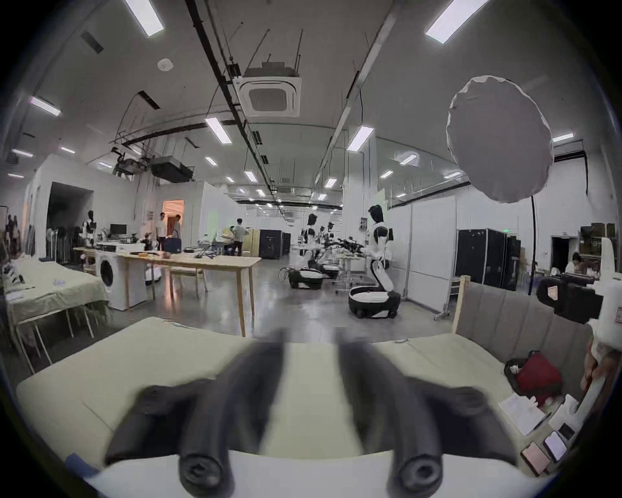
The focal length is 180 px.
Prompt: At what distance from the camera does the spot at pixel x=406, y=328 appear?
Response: 6.5 ft

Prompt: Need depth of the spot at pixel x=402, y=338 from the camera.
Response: 5.7 ft

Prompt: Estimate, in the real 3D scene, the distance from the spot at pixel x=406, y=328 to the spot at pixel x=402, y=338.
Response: 1.0 ft

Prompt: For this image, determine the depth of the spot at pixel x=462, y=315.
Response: 2.8 ft

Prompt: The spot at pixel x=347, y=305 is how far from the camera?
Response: 9.5 ft

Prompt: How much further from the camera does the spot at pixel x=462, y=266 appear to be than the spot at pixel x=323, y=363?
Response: 8.5 ft

